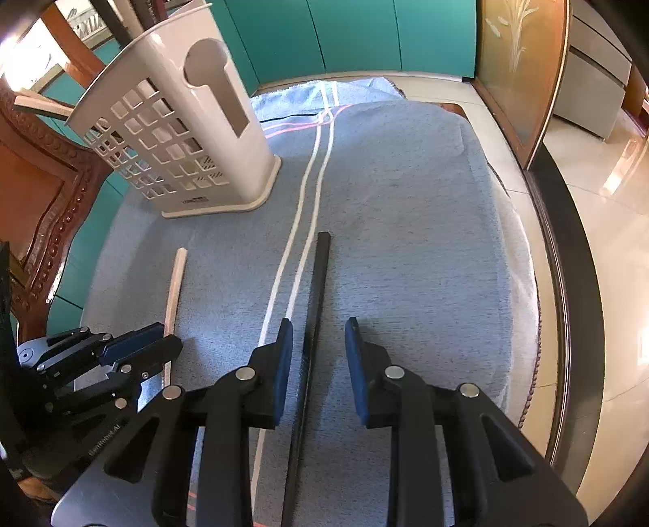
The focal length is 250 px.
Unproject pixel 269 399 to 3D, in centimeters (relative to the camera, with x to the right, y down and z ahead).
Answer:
(-1.6, 4.3, 6.9)

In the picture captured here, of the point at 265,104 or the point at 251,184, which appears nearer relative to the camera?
the point at 251,184

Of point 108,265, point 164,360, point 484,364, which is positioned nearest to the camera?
point 484,364

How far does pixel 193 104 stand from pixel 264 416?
0.153 meters

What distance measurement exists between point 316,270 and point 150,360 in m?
0.115

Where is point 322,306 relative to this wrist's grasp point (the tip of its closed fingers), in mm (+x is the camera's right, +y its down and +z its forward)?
(0, -13, 9)

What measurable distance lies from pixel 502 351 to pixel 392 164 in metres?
0.140

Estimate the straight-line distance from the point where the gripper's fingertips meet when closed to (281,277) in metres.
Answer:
0.045

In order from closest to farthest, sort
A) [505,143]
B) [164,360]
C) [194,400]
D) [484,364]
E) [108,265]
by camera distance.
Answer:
[194,400], [484,364], [164,360], [108,265], [505,143]

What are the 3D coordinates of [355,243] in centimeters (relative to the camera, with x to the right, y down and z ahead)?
(2.1, -1.2, 14.9)

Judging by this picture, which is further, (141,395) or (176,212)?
(176,212)

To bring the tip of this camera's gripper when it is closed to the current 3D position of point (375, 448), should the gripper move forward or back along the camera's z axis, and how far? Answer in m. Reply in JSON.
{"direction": "back", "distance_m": 0.032}

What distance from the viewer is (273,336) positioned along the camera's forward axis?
13.7 cm

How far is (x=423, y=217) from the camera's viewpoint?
0.144 metres

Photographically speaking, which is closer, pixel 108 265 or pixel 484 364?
pixel 484 364

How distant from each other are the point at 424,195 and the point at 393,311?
0.079 meters

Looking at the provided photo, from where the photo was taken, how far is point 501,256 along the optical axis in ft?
0.393

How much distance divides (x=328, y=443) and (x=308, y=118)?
0.269m

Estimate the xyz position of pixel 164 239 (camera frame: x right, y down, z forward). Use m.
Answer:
(-0.147, -0.023, 0.201)

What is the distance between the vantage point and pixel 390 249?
0.142m

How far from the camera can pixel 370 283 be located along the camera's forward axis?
0.136 meters

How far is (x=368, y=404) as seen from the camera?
67 millimetres

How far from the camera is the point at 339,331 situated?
0.129 metres

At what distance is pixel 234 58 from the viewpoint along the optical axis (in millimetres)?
934

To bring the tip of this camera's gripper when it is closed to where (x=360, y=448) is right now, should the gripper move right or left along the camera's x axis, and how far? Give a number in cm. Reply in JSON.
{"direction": "right", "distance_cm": 1.9}

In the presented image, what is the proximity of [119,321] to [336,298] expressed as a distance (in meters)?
0.203

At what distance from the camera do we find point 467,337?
0.357 ft
